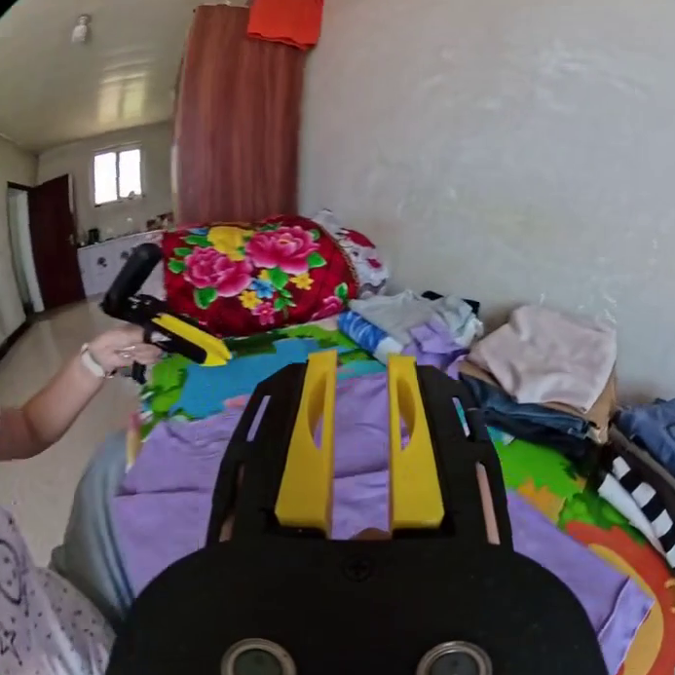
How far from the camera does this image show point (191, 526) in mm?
329

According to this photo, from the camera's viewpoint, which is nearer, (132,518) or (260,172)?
(132,518)

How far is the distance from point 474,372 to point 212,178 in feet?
5.439

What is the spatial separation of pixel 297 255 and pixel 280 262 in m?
0.080

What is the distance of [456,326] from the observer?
0.765 meters

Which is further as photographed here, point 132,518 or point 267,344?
point 267,344

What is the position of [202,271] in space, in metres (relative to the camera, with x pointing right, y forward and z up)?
(-0.490, 0.922, 0.244)

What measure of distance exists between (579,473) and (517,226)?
74.4cm

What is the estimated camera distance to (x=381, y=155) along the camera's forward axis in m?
1.124

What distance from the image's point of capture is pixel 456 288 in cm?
100.1

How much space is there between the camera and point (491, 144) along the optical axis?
0.722 m

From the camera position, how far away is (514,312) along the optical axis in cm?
71.3

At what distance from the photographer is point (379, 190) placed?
3.919ft

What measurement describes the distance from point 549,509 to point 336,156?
67.56 inches

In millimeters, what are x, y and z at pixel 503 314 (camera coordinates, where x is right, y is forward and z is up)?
(580, 862, 90)

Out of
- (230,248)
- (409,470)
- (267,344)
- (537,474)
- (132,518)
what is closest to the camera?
(409,470)

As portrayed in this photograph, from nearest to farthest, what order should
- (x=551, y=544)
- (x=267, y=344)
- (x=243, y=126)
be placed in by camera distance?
(x=551, y=544) → (x=267, y=344) → (x=243, y=126)

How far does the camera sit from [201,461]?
444 millimetres

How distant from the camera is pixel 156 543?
0.293 m

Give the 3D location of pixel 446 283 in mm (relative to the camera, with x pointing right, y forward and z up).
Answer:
(430, 1032, 217)

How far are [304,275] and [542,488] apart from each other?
0.987 metres

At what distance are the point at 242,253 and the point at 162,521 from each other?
0.968 m

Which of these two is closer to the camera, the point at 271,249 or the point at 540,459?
the point at 540,459
